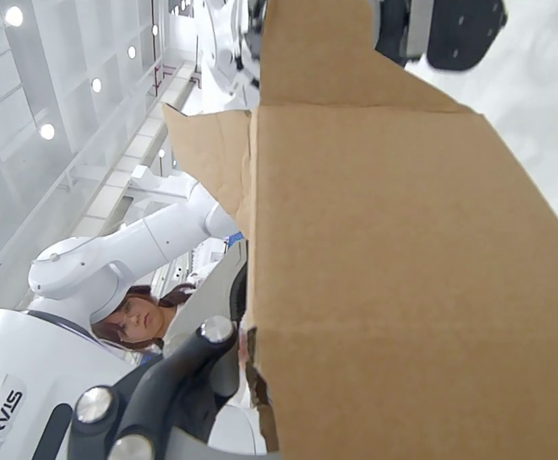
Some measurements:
Depth estimate for point (66, 134), please. I need it in millimeters.
The camera is 5074 mm from point (66, 134).

Depth estimate for point (416, 207), please. I need it in millimeters.
The camera is 79 mm from point (416, 207).

Depth estimate for point (62, 453), please. I need it in millimeters.
The camera is 311 mm from point (62, 453).

